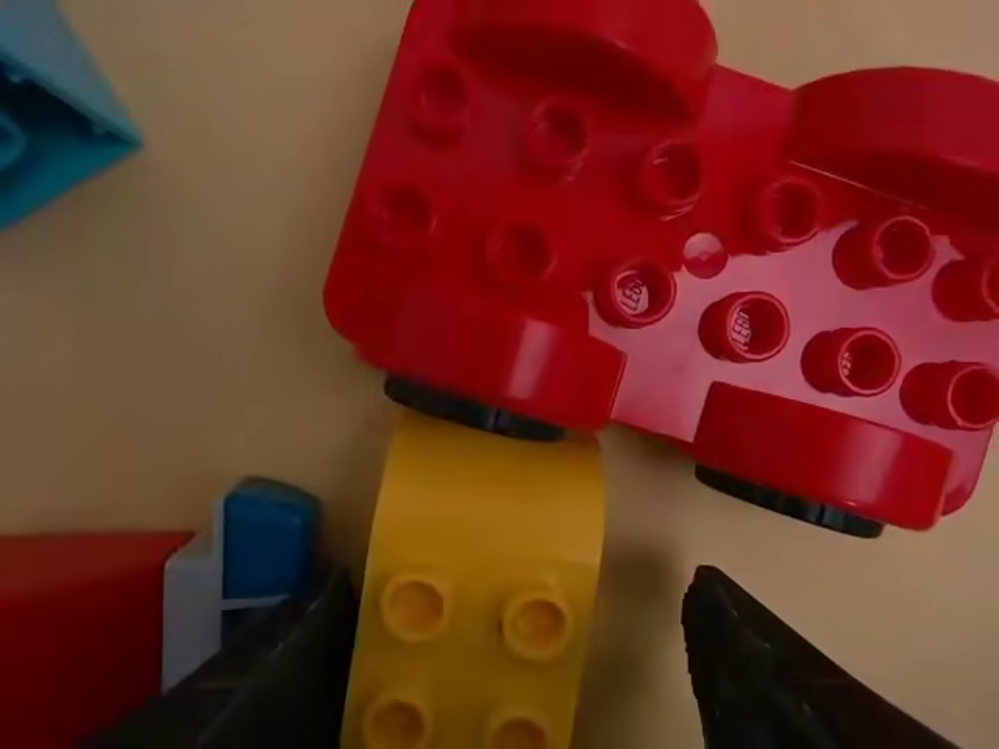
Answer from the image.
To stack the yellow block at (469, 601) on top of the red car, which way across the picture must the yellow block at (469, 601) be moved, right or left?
Right.
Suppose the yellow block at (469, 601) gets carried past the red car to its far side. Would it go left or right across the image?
Right.
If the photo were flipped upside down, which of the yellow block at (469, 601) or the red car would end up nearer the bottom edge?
The red car.
